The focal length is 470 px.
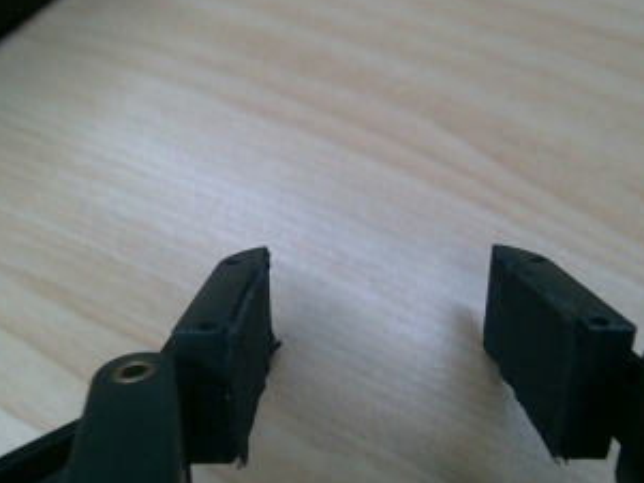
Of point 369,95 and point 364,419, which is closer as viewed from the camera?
point 364,419

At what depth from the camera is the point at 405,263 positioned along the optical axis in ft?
0.393

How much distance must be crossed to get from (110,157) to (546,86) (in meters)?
0.139

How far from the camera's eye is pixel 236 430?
0.067 meters

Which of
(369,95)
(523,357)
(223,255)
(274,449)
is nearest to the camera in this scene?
(523,357)

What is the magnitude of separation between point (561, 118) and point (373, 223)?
0.071 metres

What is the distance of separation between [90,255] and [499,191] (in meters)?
0.112

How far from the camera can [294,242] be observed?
12.4 centimetres

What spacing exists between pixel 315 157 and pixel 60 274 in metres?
0.075

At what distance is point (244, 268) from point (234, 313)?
0.054 feet

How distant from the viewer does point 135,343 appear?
112 mm

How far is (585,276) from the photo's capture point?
0.382ft

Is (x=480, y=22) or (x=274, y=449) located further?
(x=480, y=22)

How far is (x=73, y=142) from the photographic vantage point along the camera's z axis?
0.471 ft

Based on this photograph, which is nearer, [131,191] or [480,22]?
[131,191]

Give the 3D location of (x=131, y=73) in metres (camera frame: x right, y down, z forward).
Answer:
(-0.063, -0.056, 0.158)

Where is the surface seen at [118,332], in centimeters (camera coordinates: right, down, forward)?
(-4.9, 2.2, 11.3)

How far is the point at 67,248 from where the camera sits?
0.410 ft

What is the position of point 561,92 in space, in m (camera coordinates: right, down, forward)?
(0.078, -0.048, 0.148)

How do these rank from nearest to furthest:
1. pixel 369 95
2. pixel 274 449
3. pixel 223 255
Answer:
pixel 274 449, pixel 223 255, pixel 369 95

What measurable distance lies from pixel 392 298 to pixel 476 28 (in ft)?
0.358

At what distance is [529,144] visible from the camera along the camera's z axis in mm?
138

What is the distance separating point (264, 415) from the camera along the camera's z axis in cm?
10.3
